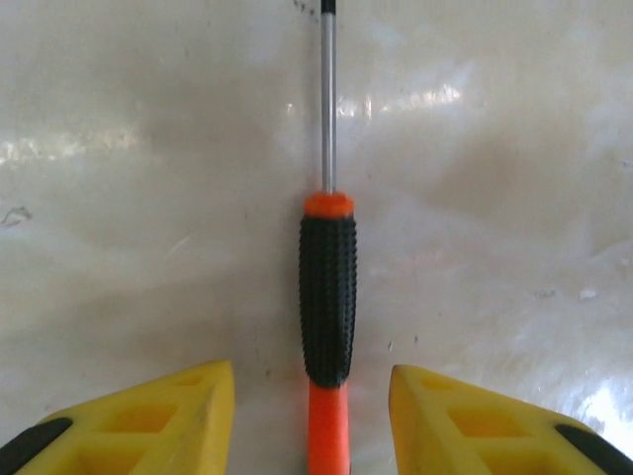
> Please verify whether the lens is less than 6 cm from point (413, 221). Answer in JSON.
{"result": false}
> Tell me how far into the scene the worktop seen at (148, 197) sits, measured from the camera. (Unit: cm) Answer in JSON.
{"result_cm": 8.2}
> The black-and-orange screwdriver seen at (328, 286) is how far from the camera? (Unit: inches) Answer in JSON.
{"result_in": 3.4}
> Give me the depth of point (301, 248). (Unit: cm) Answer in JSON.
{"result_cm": 8.7}
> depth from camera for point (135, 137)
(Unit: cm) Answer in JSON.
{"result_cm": 7.8}
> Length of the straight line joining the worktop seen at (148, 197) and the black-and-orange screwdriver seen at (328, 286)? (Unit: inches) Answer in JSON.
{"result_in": 1.7}
